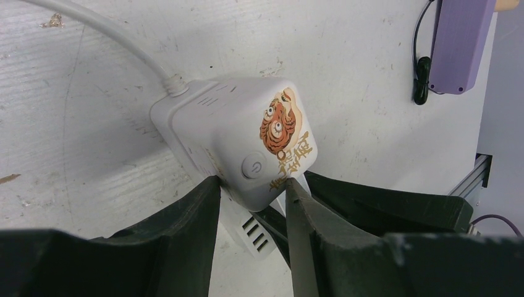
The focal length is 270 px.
After going 500 millimeters forward, am I still short of the purple power strip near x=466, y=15?

no

Estimate how far the purple power strip sits to the left or right of the gripper tips. In mm, please. A rough figure will do. Reply in plain English.

Approximately 264 millimeters to the right.

